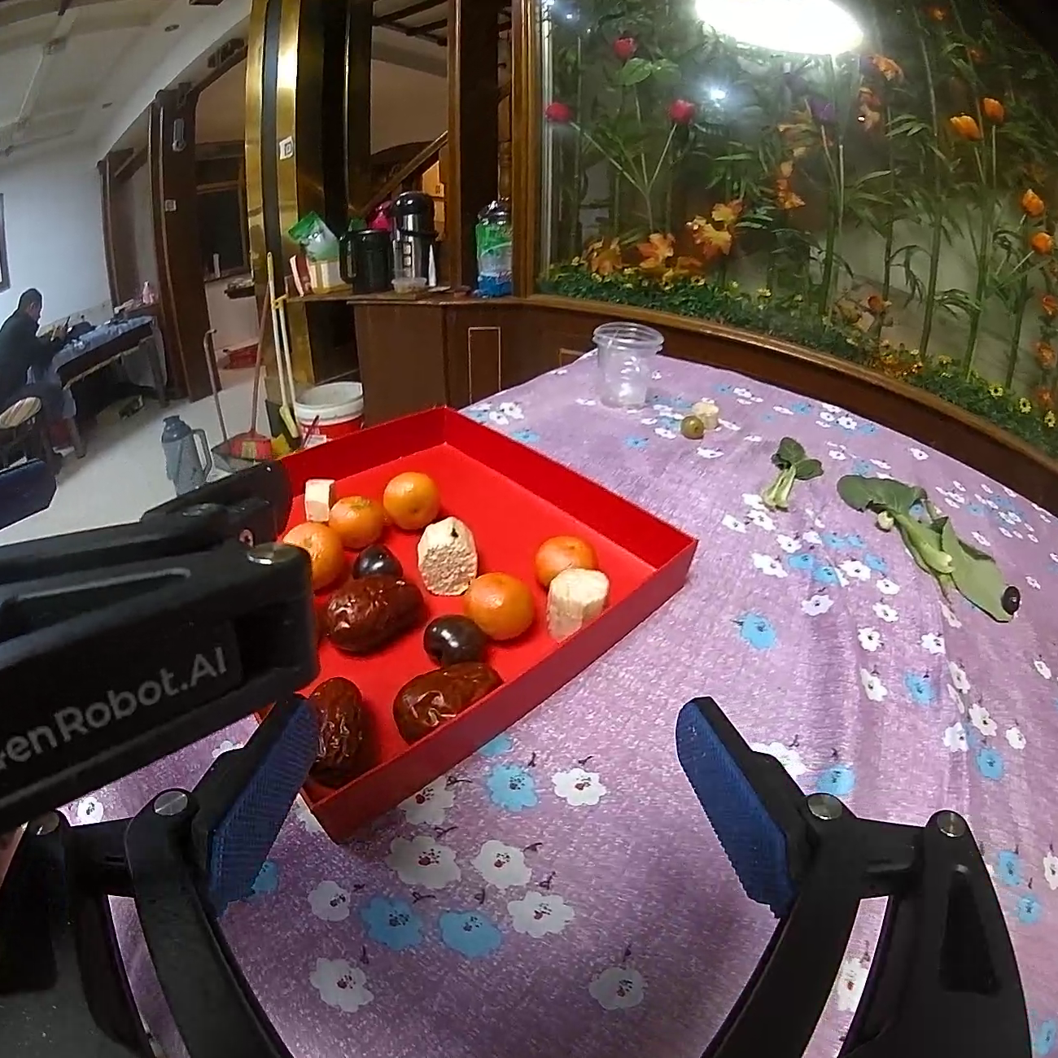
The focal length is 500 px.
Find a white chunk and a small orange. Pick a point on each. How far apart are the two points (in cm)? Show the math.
White chunk: at (577, 592), depth ≈ 23.2 cm
Small orange: at (500, 604), depth ≈ 23.2 cm
Offset across the image ≈ 3.6 cm
Depth offset = 23.2 − 23.2 = 0.0 cm
Distance = √(offset across the image² + depth offset²) = √(3.6² + 0.0²) = 3.6 cm
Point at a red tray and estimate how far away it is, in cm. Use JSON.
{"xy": [513, 497], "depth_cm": 35.0}
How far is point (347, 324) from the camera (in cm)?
201.3
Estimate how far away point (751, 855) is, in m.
0.07
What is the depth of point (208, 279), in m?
3.55
